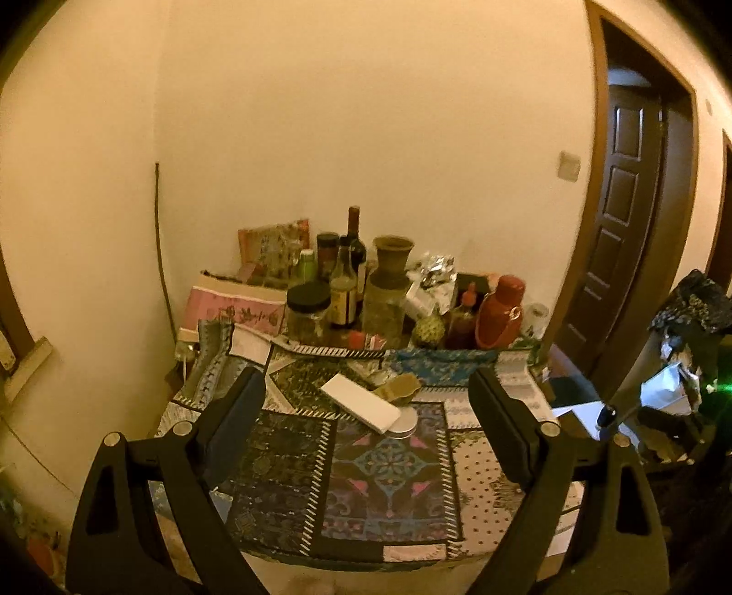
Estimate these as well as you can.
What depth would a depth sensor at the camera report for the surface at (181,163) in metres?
0.693 m
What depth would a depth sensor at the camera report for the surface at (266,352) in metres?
0.534 m
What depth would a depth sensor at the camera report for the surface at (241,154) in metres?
0.694 m
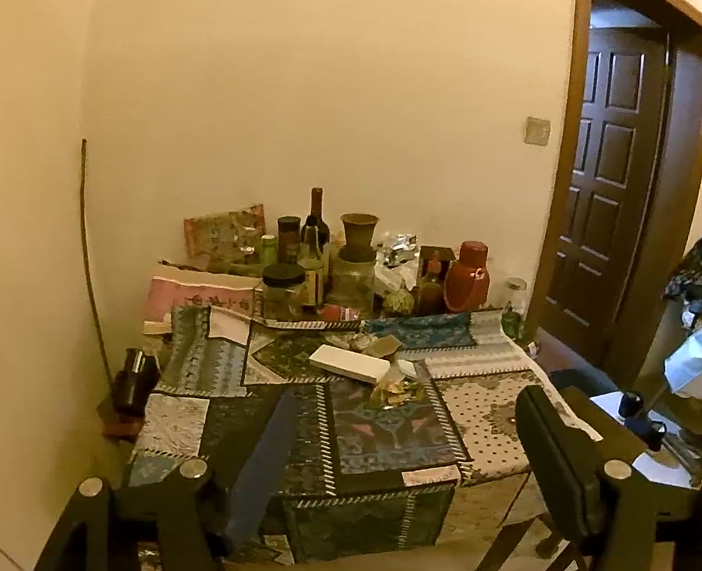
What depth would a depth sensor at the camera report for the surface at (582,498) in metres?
0.063 m
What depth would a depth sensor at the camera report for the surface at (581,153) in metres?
1.751 m
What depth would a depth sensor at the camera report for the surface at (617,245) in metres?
1.619 m
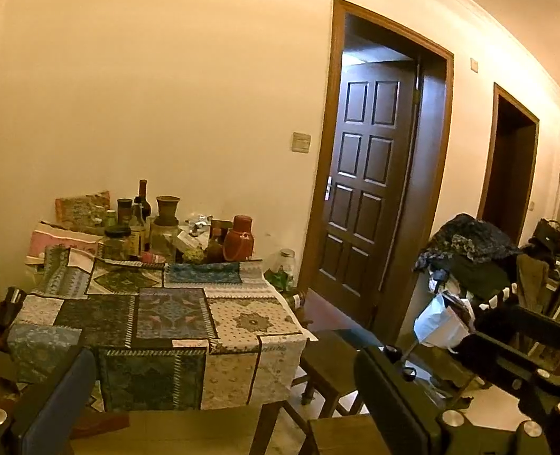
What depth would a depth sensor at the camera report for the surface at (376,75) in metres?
2.080 m
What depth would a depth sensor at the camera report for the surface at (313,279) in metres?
2.751 m
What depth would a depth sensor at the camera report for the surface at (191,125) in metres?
1.238 m
